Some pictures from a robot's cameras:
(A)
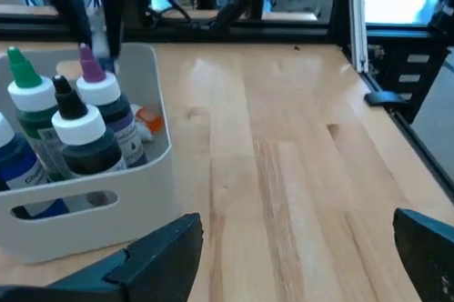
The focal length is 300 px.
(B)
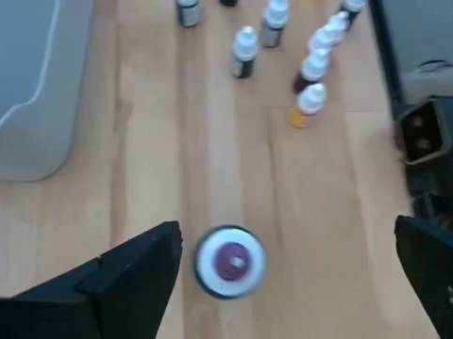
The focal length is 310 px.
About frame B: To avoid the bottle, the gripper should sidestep left.
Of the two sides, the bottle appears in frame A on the left.
